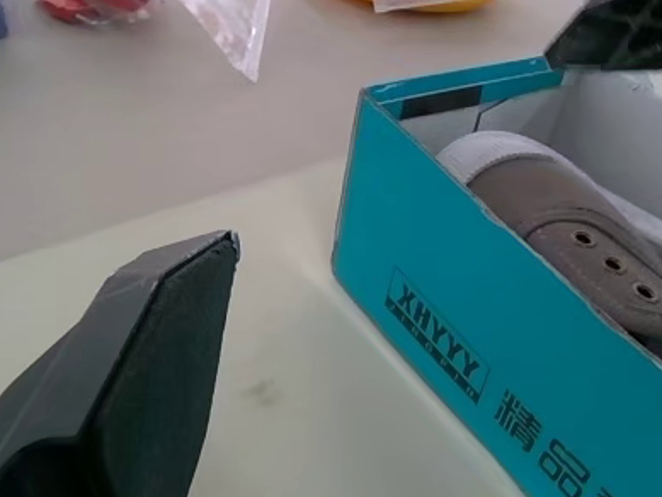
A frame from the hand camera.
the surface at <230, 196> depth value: 34.4 cm
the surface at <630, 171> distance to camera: 30.3 cm
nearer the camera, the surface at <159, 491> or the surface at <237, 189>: The surface at <159, 491>
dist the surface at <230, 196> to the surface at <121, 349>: 27.9 cm
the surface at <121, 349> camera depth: 6.9 cm
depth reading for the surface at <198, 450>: 8.6 cm
